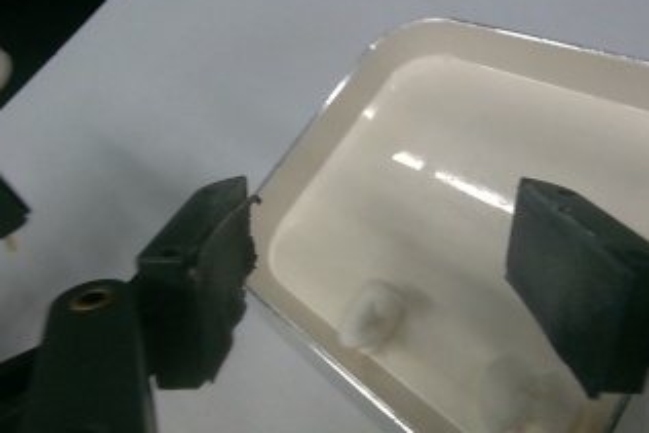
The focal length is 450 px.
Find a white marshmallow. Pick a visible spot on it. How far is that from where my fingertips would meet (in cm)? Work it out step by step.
Where the fingertips would meet: at (371, 212), depth ≈ 11.2 cm
White marshmallow: at (374, 310), depth ≈ 15.6 cm
Forward = object depth - fingertip depth = 15.6 - 11.2 = 4.4 cm
Right of the fingertips ≈ 0.5 cm
Down from the fingertips ≈ 3.7 cm
Distance = sqrt(forward^2 + right^2 + down^2) = sqrt(4.4^2 + 0.5^2 + 3.7^2) = 5.8 cm
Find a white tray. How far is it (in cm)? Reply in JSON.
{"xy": [473, 107], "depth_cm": 19.9}
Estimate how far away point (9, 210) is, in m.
0.135
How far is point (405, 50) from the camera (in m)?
0.221
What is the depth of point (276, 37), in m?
0.283
